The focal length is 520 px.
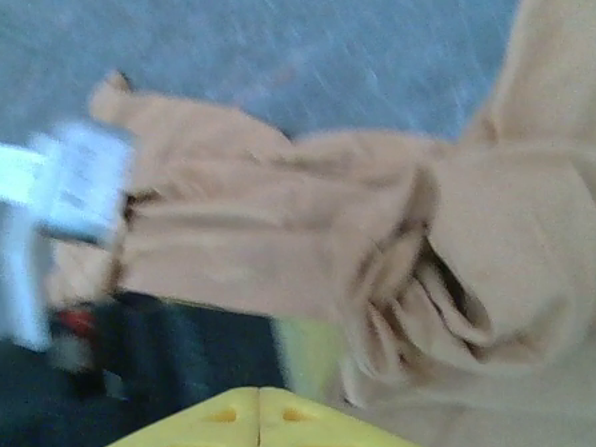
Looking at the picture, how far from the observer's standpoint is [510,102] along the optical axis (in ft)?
0.906

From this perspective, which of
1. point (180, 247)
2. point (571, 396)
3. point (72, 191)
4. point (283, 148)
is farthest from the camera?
point (180, 247)

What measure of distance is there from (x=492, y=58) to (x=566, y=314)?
15.0cm

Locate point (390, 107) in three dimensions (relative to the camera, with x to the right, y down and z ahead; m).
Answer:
(0.055, -0.070, 0.316)

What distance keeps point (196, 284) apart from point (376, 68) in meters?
0.187

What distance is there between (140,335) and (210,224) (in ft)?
0.679

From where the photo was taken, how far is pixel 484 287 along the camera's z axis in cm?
20.6

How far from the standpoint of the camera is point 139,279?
15.51 inches

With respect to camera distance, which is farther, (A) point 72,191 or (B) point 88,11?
(B) point 88,11

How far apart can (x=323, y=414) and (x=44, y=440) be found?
11.5cm

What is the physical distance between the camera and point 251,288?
13.35 inches

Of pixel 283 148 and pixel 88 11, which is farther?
pixel 88 11

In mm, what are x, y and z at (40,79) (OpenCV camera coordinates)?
(-293, -164, 569)

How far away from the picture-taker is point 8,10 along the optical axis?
64.8 cm

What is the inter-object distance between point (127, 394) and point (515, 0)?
0.892 feet

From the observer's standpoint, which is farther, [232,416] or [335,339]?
[335,339]

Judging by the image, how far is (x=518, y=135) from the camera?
0.268 m

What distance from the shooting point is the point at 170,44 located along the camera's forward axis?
0.445m

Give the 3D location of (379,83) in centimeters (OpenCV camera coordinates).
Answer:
(4.9, -8.6, 32.3)

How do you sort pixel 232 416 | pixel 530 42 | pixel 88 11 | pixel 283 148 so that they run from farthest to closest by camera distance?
pixel 88 11
pixel 283 148
pixel 530 42
pixel 232 416

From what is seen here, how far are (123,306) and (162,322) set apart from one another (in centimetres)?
1.4

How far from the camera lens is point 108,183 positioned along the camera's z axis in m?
0.172

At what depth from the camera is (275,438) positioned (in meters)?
0.072
